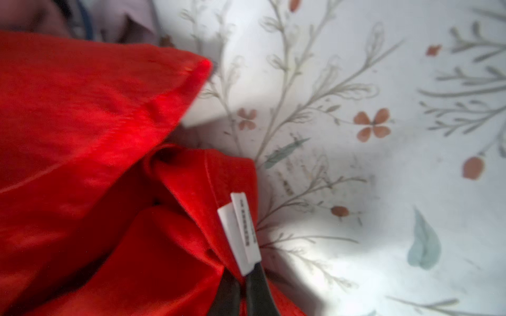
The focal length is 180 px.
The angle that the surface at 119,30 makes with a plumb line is 53°.
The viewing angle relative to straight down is 28°.
